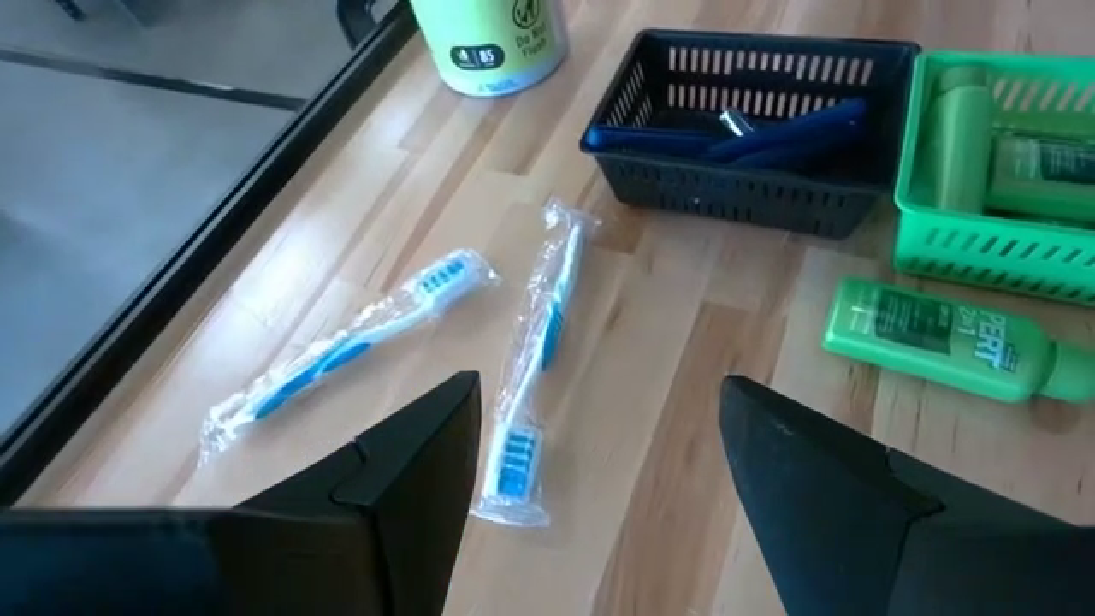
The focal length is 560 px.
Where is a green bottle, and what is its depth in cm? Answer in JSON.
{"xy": [979, 349], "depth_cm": 23.2}
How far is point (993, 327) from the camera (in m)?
0.23
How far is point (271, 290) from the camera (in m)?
0.37
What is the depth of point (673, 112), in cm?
37.4
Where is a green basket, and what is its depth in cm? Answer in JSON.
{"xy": [986, 250], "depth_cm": 24.2}
